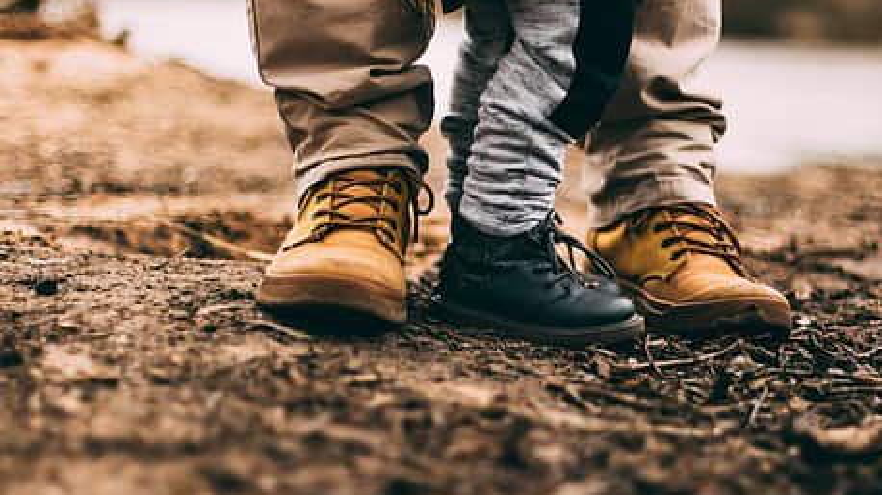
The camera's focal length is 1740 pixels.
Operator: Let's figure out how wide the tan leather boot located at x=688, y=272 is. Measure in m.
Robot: 0.11 m.
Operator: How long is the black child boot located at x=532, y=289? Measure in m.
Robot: 0.16 m.
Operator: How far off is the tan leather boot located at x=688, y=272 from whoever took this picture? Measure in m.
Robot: 1.37 m.
